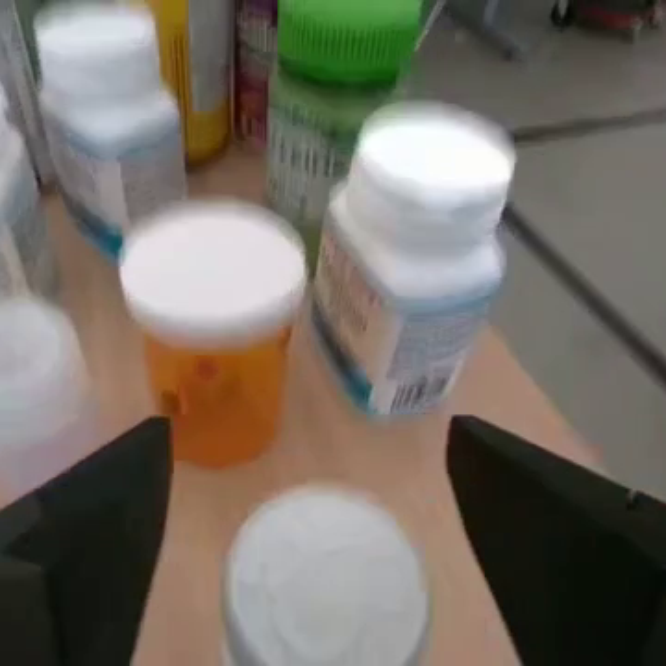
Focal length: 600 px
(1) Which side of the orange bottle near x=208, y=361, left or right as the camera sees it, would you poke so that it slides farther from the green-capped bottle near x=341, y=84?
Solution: right
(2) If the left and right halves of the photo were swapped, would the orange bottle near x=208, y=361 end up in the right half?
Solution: yes
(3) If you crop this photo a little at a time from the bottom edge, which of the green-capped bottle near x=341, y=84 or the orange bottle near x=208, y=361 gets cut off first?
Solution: the orange bottle
